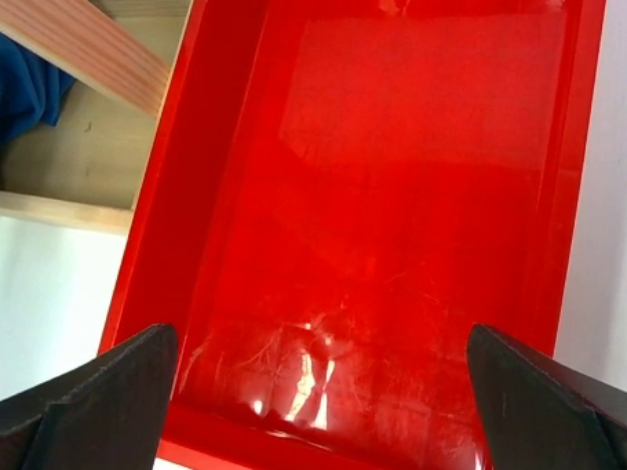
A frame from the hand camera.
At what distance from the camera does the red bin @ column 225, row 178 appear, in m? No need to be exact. 0.47
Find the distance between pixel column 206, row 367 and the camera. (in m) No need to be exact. 0.43
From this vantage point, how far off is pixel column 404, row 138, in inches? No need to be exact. 17
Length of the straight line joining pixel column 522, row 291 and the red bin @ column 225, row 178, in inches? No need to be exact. 10
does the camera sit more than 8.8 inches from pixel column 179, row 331 yep
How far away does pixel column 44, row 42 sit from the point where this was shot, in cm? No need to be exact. 35
